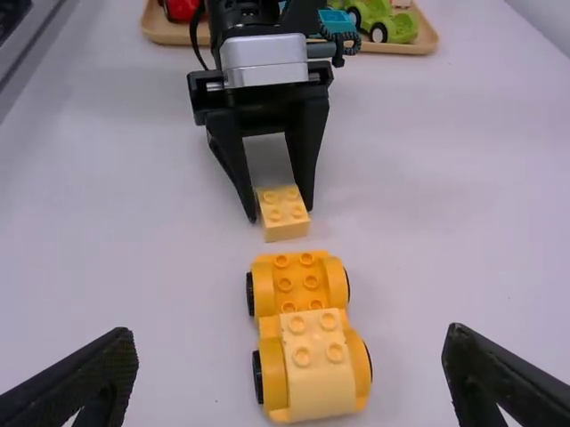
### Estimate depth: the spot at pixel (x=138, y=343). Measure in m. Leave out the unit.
0.204

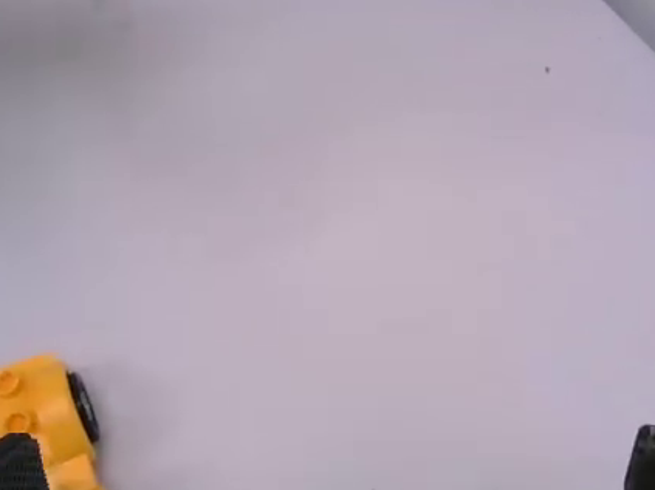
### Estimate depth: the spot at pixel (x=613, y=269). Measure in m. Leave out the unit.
0.303

